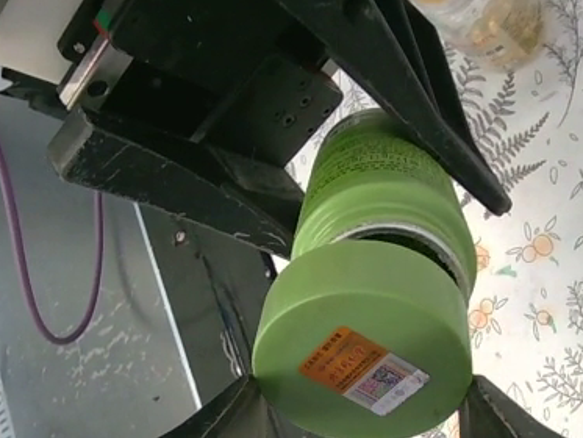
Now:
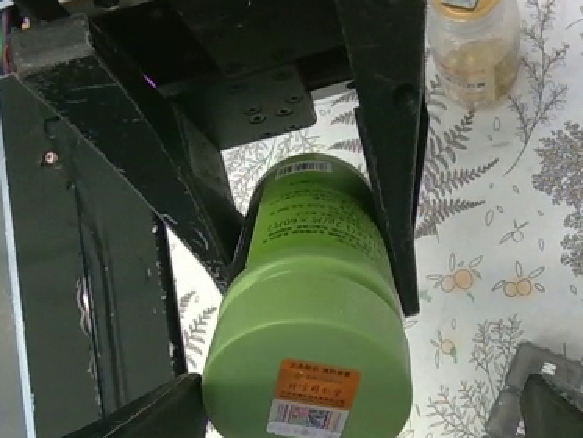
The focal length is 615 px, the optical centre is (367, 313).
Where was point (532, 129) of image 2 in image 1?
[575, 69]
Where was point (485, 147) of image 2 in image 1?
[532, 105]
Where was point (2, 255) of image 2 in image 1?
[167, 326]
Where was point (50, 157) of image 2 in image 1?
[180, 236]
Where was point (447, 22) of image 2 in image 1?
[436, 7]
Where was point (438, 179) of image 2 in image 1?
[494, 152]
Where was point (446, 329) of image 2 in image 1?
[537, 300]
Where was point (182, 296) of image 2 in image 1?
hidden
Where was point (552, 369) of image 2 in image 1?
out of view
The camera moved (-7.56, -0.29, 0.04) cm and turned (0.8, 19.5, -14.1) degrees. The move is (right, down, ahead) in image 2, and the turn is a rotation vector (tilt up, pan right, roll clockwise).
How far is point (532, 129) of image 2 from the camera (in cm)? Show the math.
In image 1: (575, 69)
Lens distortion: small
Corrected for the turn = (575, 69) rotated by (-0.8, -19.5, 14.1) degrees = (407, 124)
Shift in x = 407 - 532 = -125 px
Pixels from centre = 407 - 367 = 40 px
Depth = (focal length * move right - pixels from centre * move ahead) / shift = (615 * (-7.56) - 40 * 0.04) / (-125) = (-4649.4 - 1.6) / (-125) = -4651 / (-125) = 37.2 cm
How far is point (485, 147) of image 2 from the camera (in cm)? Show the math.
In image 1: (532, 105)
Lens distortion: small
Corrected for the turn = (532, 105) rotated by (-0.8, -19.5, 14.1) degrees = (363, 142)
Shift in x = 363 - 485 = -122 px
Pixels from centre = 363 - 367 = -4 px
Depth = (focal length * move right - pixels from centre * move ahead) / shift = (615 * (-7.56) - (-4) * 0.04) / (-122) = (-4649.4 - (-0.16)) / (-122) = -4649.24 / (-122) = 38.1 cm
